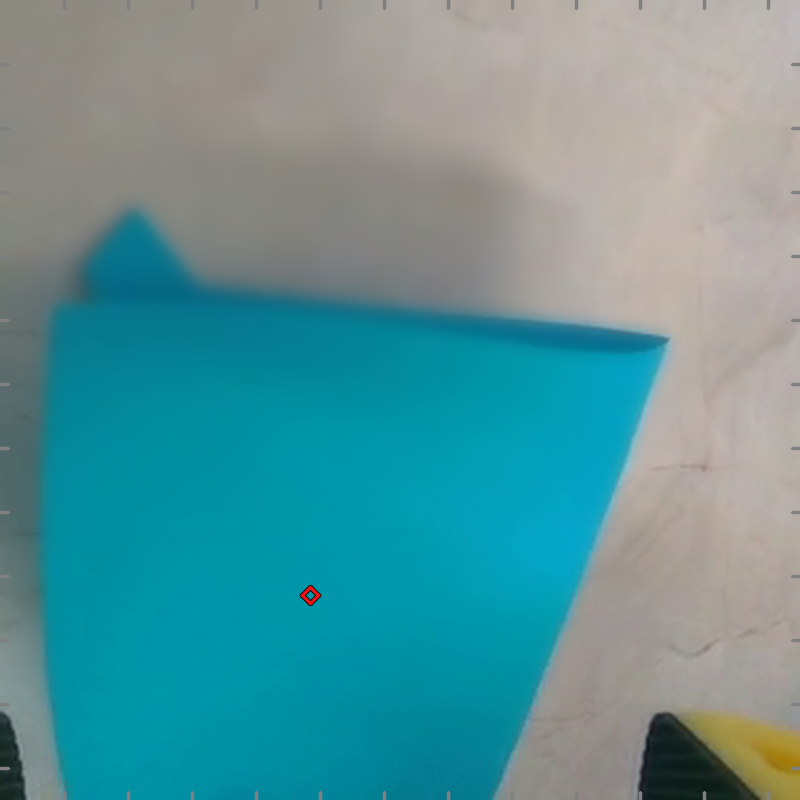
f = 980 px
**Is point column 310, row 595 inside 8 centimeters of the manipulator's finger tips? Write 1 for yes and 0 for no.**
1

